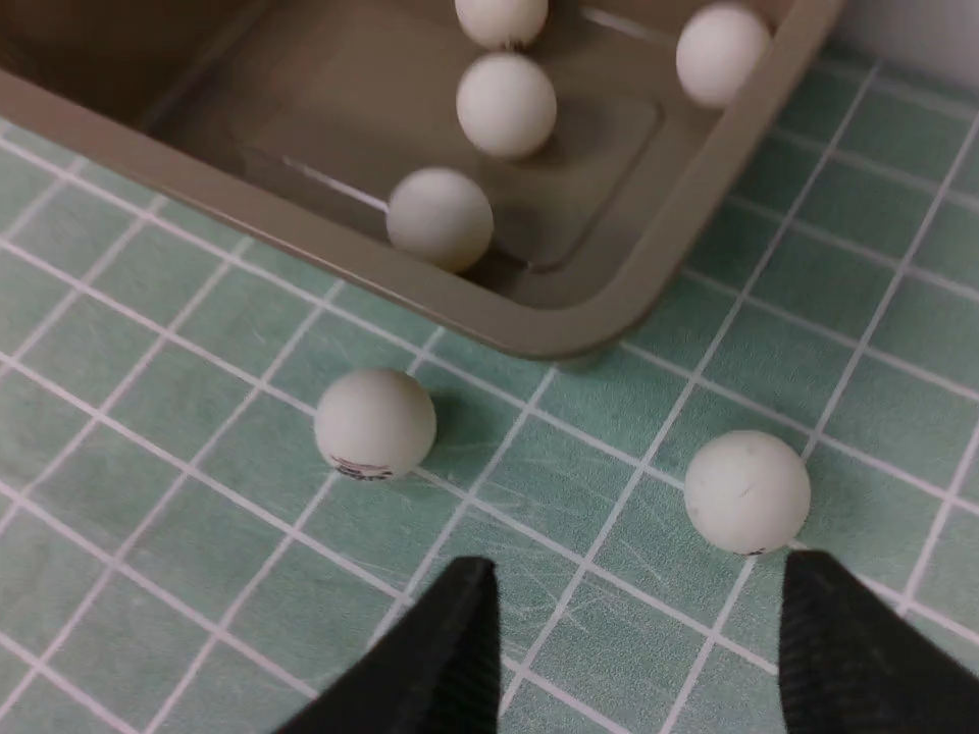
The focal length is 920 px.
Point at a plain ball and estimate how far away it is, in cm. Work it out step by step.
Position in the image: (748, 492)
Edge pixels: (685, 472), (806, 512)
Span in pixels = √((806 − 685)² + (512 − 472)²) = 127 px
True span ≈ 3.6 cm
Distance from the camera = focal length × true span / span in pixels = 920 × 3.6 / 127 = 26.1 cm
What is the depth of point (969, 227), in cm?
32.2
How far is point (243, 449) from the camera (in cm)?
31.6
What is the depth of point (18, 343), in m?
0.342
